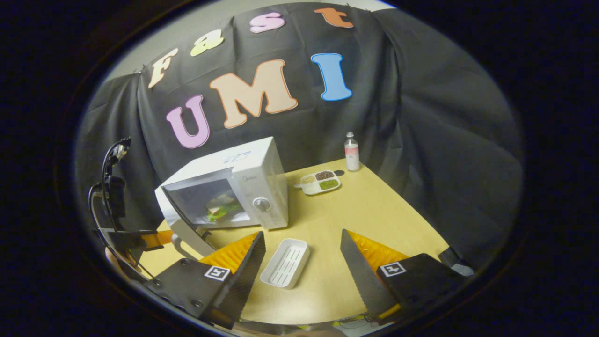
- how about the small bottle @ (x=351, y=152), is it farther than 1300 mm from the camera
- nope
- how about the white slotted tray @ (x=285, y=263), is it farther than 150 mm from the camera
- yep
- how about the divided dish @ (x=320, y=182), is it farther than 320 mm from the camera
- yep
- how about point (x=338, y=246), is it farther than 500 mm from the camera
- nope
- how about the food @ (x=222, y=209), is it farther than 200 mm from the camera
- yep
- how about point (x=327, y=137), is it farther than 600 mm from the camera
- yep
